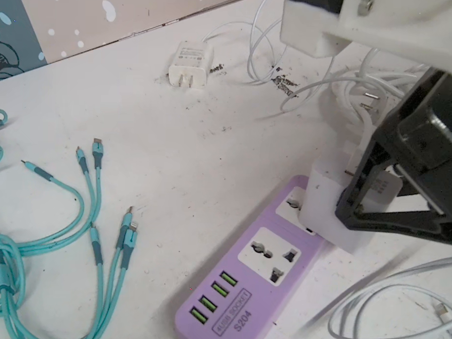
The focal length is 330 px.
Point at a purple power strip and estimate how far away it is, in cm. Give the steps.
Pixel: (230, 309)
Endpoints: (226, 253), (288, 297)
Apparent span = sqrt((288 - 226)^2 + (297 - 253)^2) = 76 px
Actual span: about 4.9 cm
Depth = focal length * actual span / apparent span = 330 * 4.9 / 76 = 21.3 cm
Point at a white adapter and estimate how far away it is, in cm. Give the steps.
Pixel: (191, 64)
Endpoints: (185, 87), (195, 41)
Apparent span = sqrt((195 - 185)^2 + (87 - 41)^2) = 47 px
Actual span: about 6.1 cm
Depth = focal length * actual span / apparent span = 330 * 6.1 / 47 = 42.8 cm
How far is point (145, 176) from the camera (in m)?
0.326
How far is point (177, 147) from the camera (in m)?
0.349
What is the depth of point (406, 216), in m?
0.176
